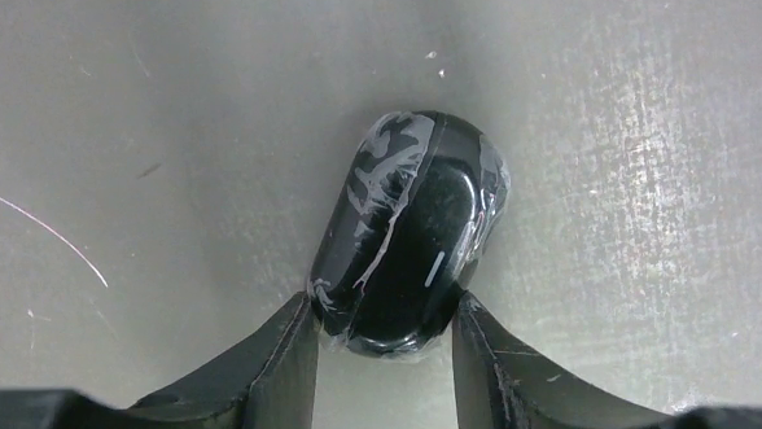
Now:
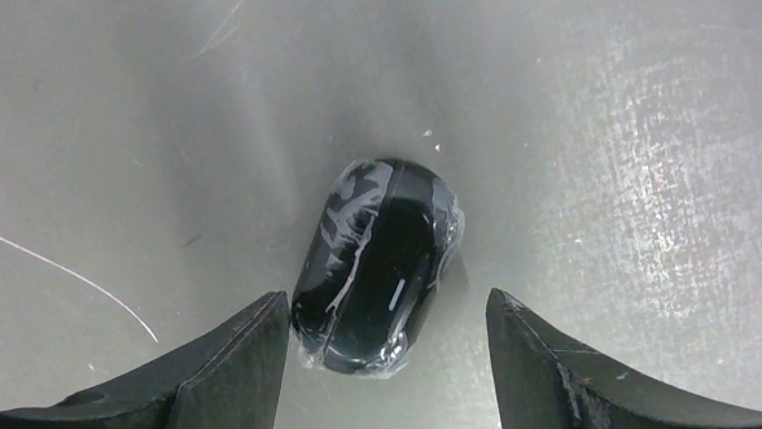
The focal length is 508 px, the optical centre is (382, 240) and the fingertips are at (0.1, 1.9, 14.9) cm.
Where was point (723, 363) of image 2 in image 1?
[737, 336]
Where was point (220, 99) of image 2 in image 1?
out of view
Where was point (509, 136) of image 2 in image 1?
[526, 64]
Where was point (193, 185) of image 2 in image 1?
[151, 104]
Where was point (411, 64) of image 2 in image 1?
out of view
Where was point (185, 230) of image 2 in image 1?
[141, 157]
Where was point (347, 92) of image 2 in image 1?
[339, 0]
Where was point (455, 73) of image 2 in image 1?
out of view
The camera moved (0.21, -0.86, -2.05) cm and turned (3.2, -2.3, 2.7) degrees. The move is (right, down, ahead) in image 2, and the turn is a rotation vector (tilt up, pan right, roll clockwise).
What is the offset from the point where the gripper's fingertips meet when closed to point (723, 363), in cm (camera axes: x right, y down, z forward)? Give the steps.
Match in image 1: (737, 336)
Lens distortion: small
With the camera's turn undone = (737, 336) rotated by (-3.2, 2.3, -2.7) degrees = (778, 351)
Shift in x = 778 - 723 = 55 px
Pixels from centre = 778 - 382 = 396 px
Depth = (focal length * move right - pixels from centre * move ahead) / shift = (508 * 0.21 - 396 * (-2.05)) / 55 = (106.68 - (-811.8)) / 55 = 918.48 / 55 = 16.7 cm
Right of the camera: about 11.4 cm
Down from the camera: about 4.1 cm
Offset = (right, down, depth) - fingertips = (11.4, 4.1, 16.7) - (0.1, 1.9, 14.9) = (11.3, 2.2, 1.8) cm
Between the fingers? no
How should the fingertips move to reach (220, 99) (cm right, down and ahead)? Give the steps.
Match in image 1: out of view, so can't triangulate
Estimated depth: about 15.0 cm
Right of the camera = (x - centre x) * depth / focal length = (220 - 382) * 15.0 / 508 = -4.8 cm
Down from the camera = (y - centre y) * depth / focal length = (99 - 240) * 15.0 / 508 = -4.2 cm
Offset = (right, down, depth) - fingertips = (-4.8, -4.2, 15.0) - (0.1, 1.9, 14.9) = (-4.9, -6.1, 0.1) cm
Between the fingers? no
